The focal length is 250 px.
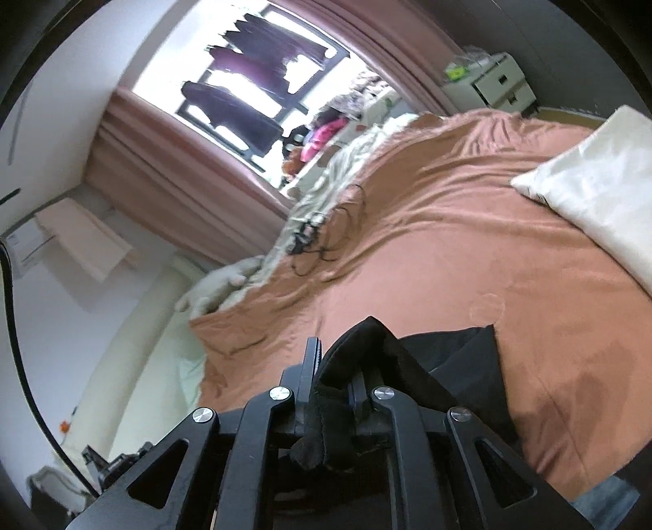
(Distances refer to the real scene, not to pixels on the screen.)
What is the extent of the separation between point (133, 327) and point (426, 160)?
1.79 meters

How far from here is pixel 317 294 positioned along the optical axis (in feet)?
2.65

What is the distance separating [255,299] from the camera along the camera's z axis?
1079 mm

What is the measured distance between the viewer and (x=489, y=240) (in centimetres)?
35.7

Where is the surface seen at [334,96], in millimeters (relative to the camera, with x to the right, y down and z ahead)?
(31, -1309, 1448)

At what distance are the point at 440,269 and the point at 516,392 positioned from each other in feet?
0.87

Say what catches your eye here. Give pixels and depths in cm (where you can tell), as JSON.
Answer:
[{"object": "black garment", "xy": [452, 359], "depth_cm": 29.4}, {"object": "curtained window", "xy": [261, 94]}, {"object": "white pillow", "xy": [599, 191]}, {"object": "bedspread", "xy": [468, 244], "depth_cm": 39.7}]

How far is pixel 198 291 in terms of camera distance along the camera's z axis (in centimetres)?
130.1

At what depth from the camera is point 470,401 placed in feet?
0.78

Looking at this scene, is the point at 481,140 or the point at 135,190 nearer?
the point at 481,140

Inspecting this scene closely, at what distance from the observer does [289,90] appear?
4.946ft

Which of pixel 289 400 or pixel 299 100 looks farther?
pixel 299 100

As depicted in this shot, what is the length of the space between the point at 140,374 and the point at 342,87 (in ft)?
7.66

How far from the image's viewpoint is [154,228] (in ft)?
5.42

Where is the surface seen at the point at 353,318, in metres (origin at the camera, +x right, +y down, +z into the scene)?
(0.055, 0.087, 0.569)

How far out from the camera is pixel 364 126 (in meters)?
1.42

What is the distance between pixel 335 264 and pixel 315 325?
0.718 feet

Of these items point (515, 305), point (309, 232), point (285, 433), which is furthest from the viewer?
point (309, 232)
